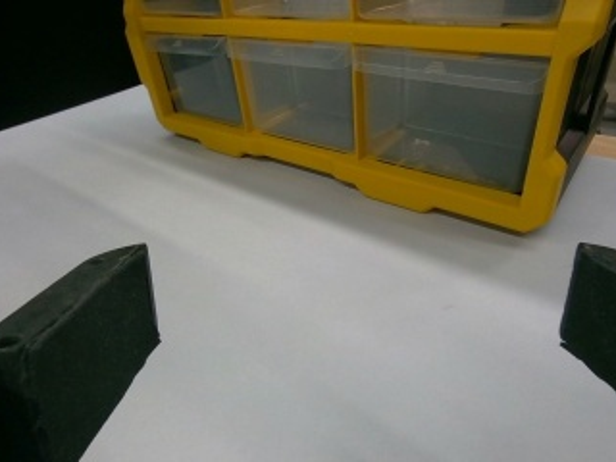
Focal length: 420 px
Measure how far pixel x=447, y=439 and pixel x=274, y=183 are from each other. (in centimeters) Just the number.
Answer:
23.7
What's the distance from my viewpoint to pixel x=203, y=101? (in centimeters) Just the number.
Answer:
41.2
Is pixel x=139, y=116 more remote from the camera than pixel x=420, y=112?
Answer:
yes
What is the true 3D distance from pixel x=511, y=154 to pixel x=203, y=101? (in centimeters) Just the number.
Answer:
29.1
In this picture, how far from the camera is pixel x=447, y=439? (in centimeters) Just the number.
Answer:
16.0
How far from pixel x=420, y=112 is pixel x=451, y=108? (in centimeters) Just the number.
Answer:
2.1
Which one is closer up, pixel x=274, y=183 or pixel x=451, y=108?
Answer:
pixel x=451, y=108
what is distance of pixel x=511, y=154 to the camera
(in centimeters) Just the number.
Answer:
24.3
